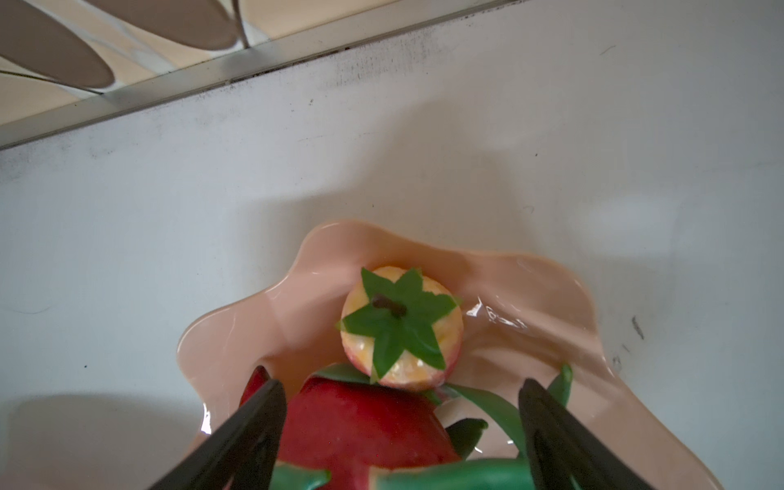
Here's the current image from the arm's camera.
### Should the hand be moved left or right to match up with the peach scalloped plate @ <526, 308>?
Right.

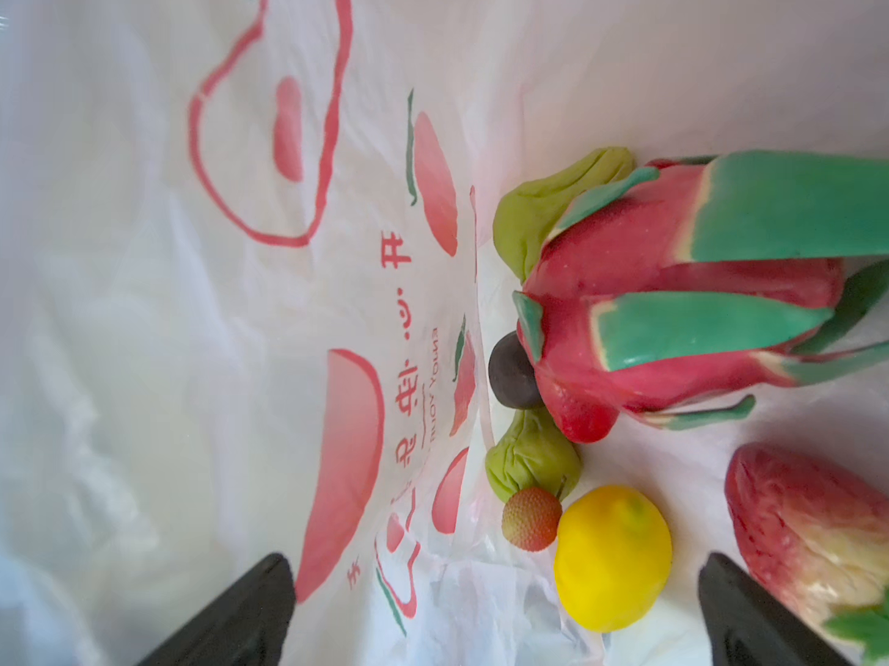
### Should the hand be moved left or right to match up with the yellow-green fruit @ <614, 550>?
Right.

